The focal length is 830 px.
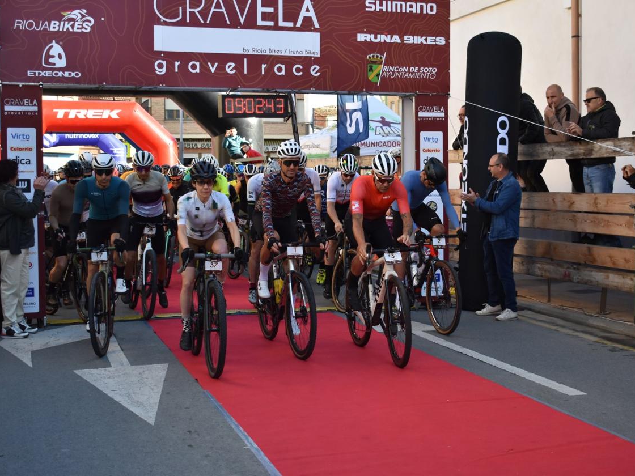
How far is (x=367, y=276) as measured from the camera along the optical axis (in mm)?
8231

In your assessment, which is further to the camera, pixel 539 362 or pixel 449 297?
pixel 449 297

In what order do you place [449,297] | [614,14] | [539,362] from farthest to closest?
[614,14] → [449,297] → [539,362]

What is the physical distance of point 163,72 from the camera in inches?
403

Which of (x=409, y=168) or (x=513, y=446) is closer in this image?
(x=513, y=446)

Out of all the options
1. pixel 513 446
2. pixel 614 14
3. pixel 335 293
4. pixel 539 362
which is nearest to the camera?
pixel 513 446

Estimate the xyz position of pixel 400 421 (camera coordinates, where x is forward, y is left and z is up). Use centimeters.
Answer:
(599, -60, -132)

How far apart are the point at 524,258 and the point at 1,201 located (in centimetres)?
704

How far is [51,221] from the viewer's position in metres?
10.5

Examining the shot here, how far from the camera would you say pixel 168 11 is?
33.6 feet

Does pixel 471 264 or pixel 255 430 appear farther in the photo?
pixel 471 264

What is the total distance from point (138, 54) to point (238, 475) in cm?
662

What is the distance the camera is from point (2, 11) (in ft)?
31.2

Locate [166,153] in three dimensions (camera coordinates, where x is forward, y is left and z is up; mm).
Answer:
(29863, 5437, 3030)

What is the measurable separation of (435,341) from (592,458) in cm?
389

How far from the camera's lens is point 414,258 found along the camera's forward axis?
397 inches

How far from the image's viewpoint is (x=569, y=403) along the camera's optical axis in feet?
21.3

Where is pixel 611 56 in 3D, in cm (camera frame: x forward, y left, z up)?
(1587, -560, 346)

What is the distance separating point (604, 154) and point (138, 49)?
588 cm

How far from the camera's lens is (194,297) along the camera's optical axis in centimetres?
797

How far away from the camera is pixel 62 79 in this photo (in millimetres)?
9819

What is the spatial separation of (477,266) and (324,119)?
183 feet

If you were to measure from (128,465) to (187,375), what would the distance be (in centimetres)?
241
